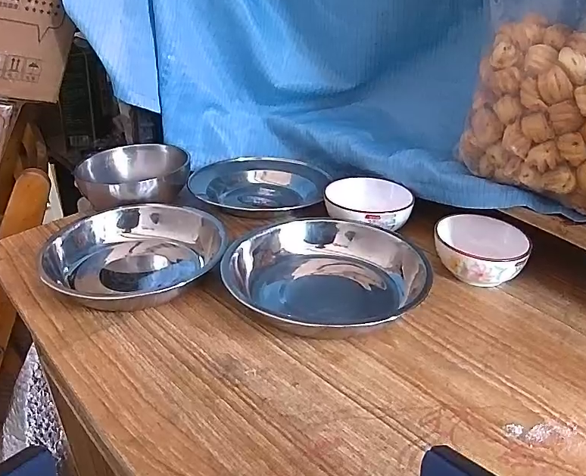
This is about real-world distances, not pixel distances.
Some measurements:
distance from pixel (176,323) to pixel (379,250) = 7.2 inches
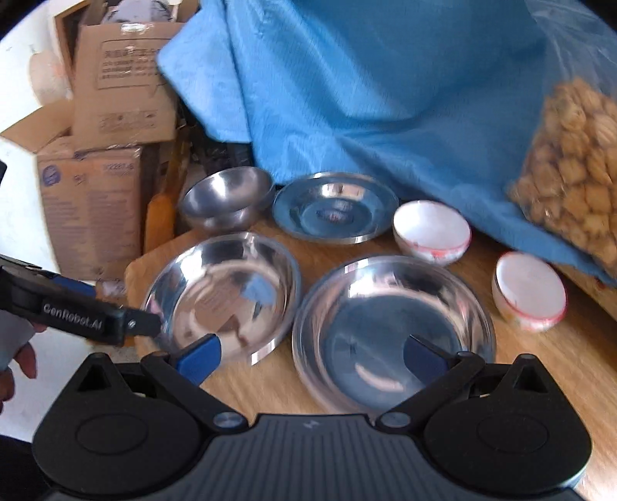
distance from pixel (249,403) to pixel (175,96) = 16.0 inches
